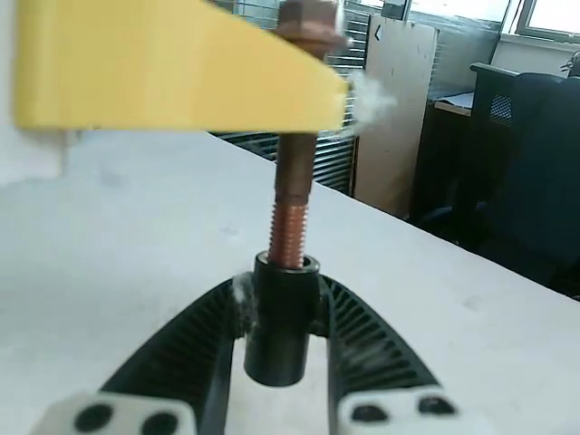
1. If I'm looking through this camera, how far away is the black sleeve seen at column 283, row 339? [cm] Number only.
12.3
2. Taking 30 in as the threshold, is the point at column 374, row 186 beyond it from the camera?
Yes.
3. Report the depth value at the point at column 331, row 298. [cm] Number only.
11.9
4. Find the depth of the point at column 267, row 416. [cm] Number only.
24.1
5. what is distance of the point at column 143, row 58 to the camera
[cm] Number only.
6.3
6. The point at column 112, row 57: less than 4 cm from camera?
No.
